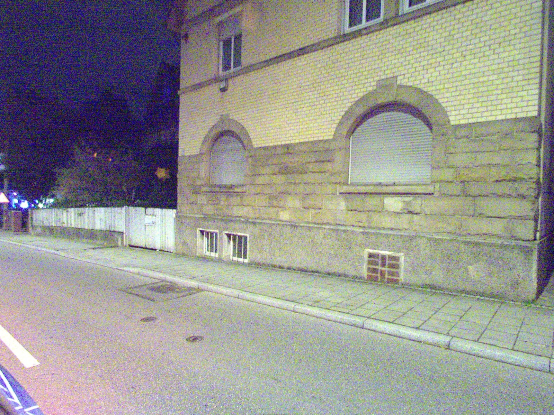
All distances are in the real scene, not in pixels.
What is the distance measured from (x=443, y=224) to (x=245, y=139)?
5179mm

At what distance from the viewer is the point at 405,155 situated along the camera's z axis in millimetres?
6370

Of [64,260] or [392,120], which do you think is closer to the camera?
[392,120]

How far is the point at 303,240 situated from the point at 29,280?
6045 millimetres

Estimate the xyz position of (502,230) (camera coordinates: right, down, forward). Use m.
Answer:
(3.39, 0.34, 5.19)

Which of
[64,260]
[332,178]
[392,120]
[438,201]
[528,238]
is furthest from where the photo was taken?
[64,260]

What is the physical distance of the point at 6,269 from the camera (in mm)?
9204

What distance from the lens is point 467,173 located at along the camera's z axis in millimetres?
5470

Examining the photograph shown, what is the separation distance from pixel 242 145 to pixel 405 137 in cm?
445

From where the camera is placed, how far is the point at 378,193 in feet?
21.4

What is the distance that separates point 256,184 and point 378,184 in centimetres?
322

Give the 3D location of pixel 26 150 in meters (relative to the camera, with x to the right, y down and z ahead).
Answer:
(-21.50, -4.75, 29.66)

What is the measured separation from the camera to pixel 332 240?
7101 millimetres

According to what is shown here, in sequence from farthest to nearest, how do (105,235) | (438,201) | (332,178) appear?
(105,235)
(332,178)
(438,201)

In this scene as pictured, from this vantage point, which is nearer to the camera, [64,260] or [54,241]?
[64,260]

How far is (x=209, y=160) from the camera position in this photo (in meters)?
10.2

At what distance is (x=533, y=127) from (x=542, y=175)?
0.68 metres

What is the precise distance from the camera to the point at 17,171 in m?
28.2

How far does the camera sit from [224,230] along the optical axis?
9.38 metres

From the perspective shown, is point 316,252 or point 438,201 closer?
point 438,201

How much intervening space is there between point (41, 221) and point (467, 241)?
22.5m

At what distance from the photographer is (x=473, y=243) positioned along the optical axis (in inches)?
213

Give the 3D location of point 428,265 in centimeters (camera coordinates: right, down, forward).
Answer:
(257, 95, 583)
